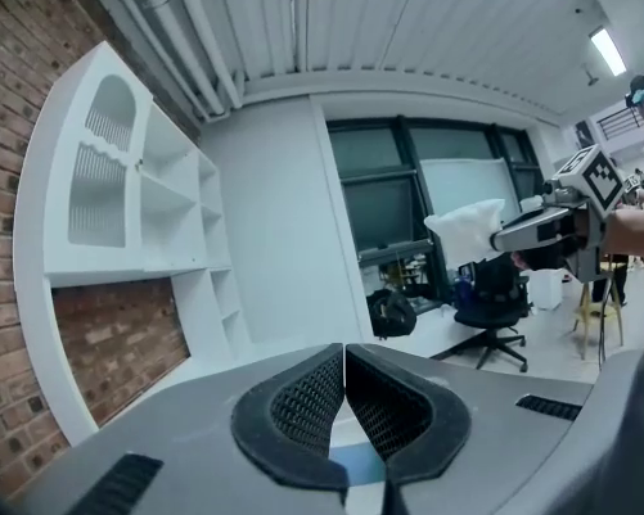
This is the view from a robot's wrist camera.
> Distance of the point located at (468, 229) from camera < 12 inches? (Y/N)
Y
> What's the camera depth reading for the point at (198, 344)? Roughly is fine.
Depth: 34 inches.
> The point located at (468, 229) from the point at (253, 265), distance? Roughly is fine.
That's roughly 56 inches.
> Please report the distance between the lens and the point at (253, 265). Roughly is fine.
About 57 inches from the camera.
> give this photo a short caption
gripper's view of a room with white shelves
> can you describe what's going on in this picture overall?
a gripper with black ridged fingers is in the foreground of a bright room with a white shelving unit against a brick wall. on the right, another gripper with a black-and-white marker cube on it is holding something white and crumpled. behind that there are dark-framed windows, an office chair and a yellow stool.
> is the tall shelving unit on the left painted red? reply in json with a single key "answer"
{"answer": "no"}
